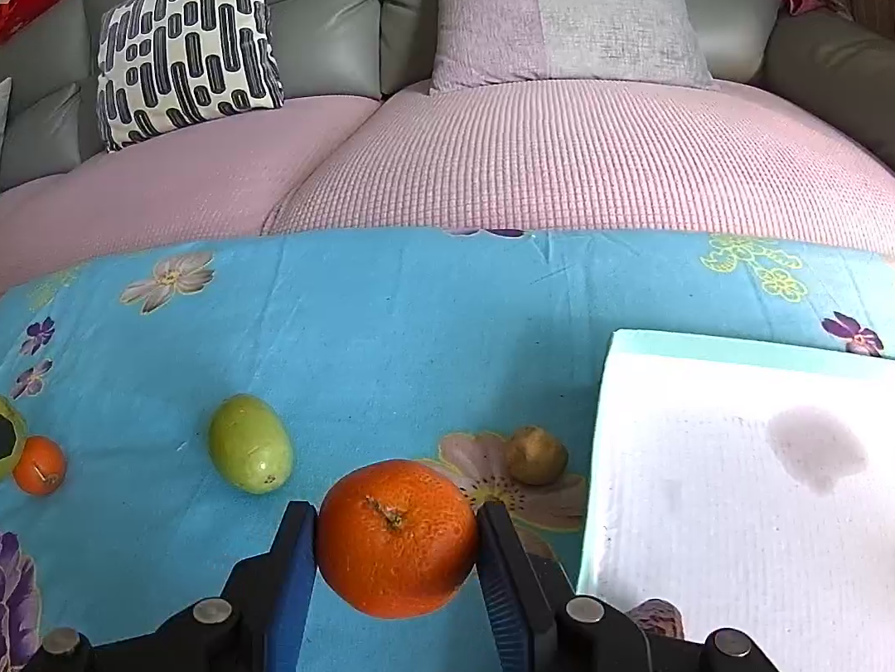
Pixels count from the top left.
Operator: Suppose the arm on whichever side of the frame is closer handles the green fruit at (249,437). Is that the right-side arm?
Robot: no
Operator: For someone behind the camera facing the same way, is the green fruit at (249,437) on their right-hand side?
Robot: no
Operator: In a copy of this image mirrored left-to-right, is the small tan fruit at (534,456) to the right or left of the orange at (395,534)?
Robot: left
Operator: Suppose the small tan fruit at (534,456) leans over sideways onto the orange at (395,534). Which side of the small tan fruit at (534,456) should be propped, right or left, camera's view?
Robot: left
